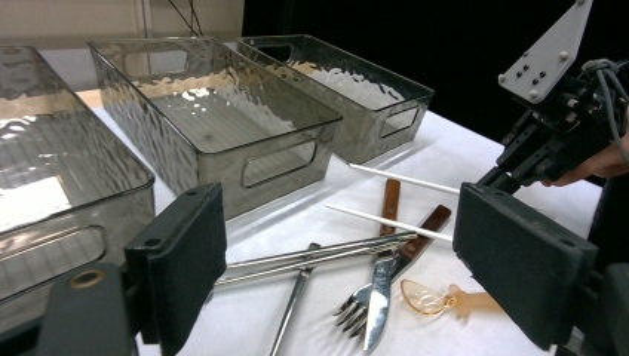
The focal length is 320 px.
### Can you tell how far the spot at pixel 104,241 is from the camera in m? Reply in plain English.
0.188 m or so.

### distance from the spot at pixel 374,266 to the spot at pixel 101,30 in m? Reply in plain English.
Somewhere around 1.298 m.

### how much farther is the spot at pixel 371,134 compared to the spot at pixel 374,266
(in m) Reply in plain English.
The spot at pixel 371,134 sits 0.102 m further back.

